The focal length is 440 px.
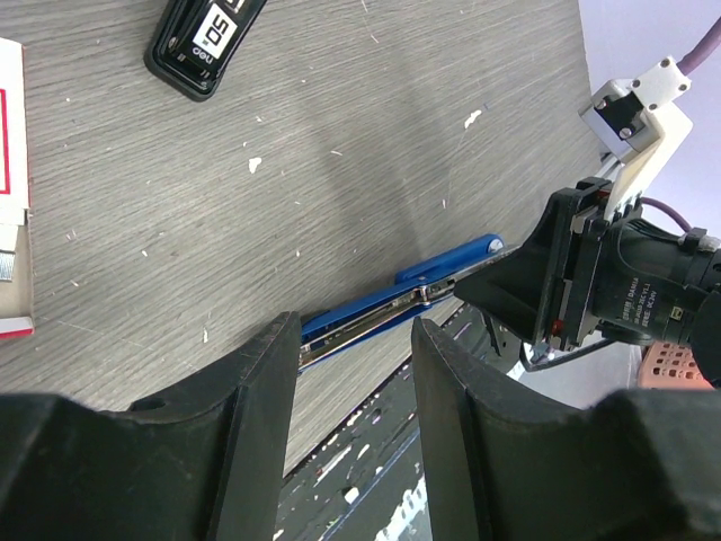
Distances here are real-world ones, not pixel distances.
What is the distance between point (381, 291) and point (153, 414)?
266mm

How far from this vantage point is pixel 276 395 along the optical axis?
10.6cm

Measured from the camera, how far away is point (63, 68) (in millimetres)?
201

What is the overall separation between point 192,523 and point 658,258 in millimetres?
254

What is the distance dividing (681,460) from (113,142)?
0.812ft

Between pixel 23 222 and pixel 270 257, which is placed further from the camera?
pixel 270 257

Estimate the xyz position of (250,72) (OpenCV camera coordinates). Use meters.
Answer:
(-0.066, -0.119, 0.262)

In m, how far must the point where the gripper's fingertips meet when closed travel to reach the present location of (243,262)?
0.138

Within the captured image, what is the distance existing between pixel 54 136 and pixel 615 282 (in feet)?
0.959

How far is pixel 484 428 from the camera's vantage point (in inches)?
2.46

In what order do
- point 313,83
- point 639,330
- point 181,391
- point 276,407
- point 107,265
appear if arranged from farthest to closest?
point 313,83 → point 639,330 → point 107,265 → point 276,407 → point 181,391

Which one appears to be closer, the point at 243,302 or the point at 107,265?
the point at 107,265

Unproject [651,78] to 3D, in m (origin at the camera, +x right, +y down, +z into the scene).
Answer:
(0.136, -0.090, 0.204)

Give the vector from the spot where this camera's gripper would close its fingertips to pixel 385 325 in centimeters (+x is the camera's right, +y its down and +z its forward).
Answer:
(2.0, 2.0, 16.3)

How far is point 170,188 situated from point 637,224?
25.8 cm

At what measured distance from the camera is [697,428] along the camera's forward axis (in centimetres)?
3.3

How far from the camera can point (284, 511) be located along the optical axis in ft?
0.971

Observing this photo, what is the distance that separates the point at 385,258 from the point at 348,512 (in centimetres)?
19.5

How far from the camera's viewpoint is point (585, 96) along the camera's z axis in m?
0.577

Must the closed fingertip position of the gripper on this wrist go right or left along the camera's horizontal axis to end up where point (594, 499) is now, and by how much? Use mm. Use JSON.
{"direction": "right", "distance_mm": 24}

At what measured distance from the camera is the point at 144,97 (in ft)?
0.737

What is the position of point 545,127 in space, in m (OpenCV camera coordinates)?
(0.214, -0.167, 0.509)

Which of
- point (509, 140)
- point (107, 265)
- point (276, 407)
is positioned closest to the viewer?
point (276, 407)

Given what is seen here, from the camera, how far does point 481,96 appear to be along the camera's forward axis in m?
0.420

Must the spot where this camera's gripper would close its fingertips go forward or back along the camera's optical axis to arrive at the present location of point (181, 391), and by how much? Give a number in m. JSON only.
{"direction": "back", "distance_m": 0.068}

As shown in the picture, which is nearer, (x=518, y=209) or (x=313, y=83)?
(x=313, y=83)

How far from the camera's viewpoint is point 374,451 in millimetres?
350
